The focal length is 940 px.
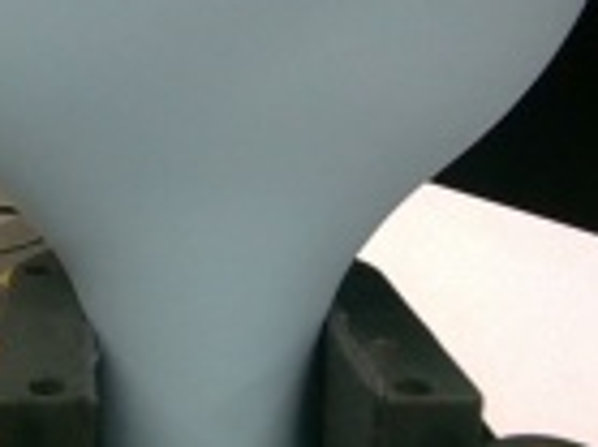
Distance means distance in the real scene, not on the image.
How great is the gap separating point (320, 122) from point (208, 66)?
1.1 cm

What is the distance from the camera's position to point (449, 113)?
8.7 centimetres

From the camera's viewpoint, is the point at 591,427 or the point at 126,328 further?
the point at 591,427

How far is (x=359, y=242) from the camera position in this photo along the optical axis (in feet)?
0.303

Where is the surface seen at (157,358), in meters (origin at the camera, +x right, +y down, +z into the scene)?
(-0.013, 0.013, 0.086)

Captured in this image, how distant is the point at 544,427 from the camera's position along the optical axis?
400 millimetres

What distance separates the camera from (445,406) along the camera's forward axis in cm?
7.9

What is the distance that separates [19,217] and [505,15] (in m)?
1.917

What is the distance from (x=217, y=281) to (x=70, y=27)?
0.086ft

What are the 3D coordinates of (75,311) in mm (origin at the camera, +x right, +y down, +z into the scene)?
(-22, 9, 91)

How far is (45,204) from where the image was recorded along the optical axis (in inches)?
3.31

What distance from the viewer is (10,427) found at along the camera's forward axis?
2.93 inches

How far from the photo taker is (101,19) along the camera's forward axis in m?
0.073

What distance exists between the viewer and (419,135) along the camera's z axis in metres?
0.087

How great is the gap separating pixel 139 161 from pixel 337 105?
0.057ft

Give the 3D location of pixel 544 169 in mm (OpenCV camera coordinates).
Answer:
(224, -50, 947)

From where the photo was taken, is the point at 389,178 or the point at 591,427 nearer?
the point at 389,178

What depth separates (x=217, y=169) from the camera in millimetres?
81

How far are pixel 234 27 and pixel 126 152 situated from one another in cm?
1.4
